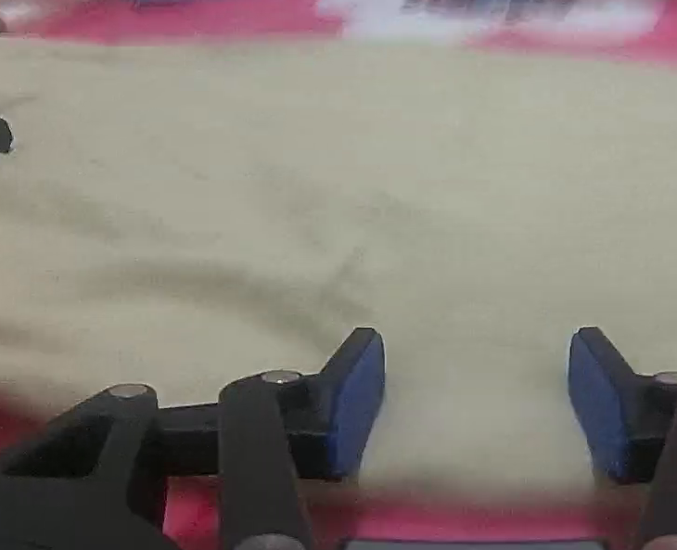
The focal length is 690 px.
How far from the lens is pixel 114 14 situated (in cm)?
54.3

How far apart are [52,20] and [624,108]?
1.636ft

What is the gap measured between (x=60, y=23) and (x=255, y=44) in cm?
27.6

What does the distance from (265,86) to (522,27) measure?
201 millimetres

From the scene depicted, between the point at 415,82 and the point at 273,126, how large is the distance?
0.08m

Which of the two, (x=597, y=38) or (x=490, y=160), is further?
(x=597, y=38)

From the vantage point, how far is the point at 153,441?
3.41 inches

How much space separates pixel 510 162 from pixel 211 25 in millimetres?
332

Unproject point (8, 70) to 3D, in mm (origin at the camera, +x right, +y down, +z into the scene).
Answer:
(-208, -117, 382)

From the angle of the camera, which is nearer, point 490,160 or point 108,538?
point 108,538

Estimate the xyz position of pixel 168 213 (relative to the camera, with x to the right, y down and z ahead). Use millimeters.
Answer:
(-53, -18, 211)

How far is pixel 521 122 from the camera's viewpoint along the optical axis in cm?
26.3

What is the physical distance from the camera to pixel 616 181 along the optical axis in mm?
222

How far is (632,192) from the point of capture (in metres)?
0.21

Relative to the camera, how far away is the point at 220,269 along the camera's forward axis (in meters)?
0.19

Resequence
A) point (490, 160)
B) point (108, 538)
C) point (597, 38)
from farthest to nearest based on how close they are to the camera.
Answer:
point (597, 38) > point (490, 160) > point (108, 538)

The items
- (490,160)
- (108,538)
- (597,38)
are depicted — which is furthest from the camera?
(597,38)

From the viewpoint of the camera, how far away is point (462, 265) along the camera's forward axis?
18.1cm

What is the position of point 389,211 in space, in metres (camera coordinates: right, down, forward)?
(0.015, -0.019, 0.208)

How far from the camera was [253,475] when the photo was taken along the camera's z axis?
3.01 inches

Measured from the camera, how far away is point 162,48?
0.38m
